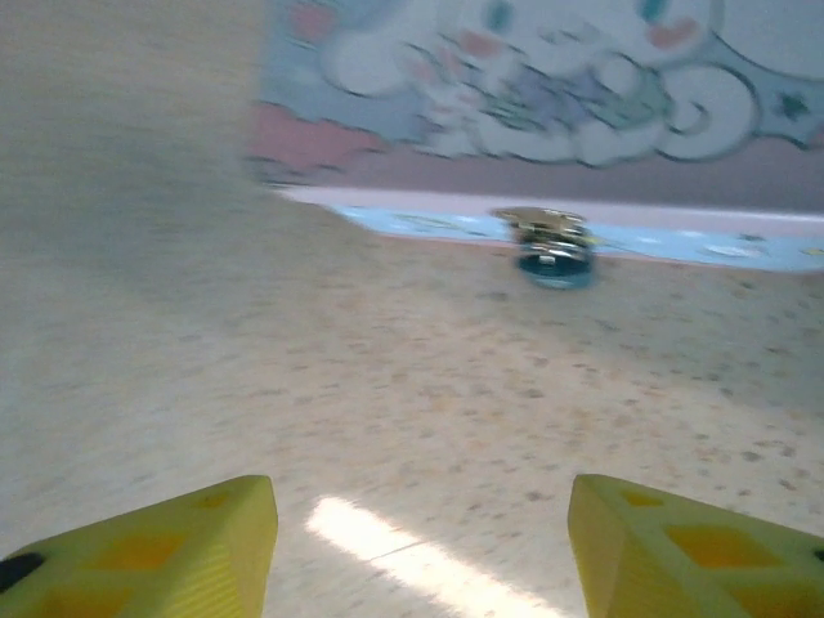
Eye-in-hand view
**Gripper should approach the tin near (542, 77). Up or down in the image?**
up

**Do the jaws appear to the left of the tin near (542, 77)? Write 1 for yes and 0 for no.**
1

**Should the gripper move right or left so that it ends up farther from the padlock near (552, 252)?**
left

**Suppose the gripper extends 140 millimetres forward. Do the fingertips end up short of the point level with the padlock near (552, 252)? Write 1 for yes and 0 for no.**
0

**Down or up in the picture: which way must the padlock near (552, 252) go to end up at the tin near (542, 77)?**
up

